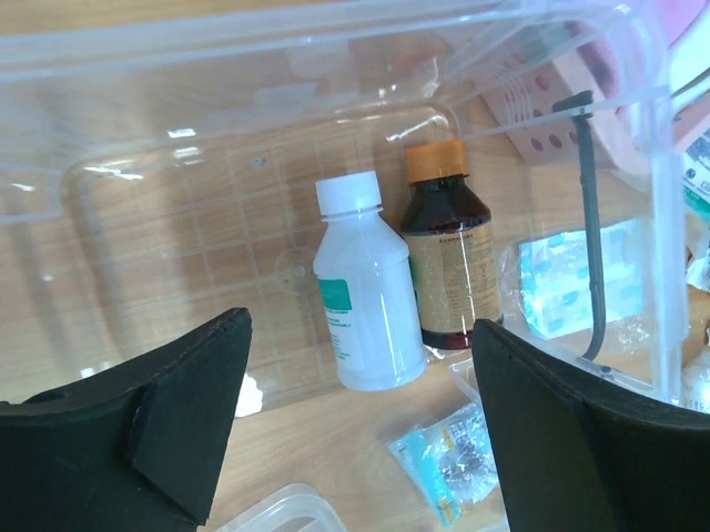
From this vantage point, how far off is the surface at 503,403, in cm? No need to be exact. 12
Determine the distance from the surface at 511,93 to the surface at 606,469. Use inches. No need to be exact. 7
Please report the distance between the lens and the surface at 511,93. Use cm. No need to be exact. 20
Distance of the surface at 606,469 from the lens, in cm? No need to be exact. 7
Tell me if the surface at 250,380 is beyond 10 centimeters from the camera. Yes.
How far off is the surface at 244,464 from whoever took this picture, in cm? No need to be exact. 24
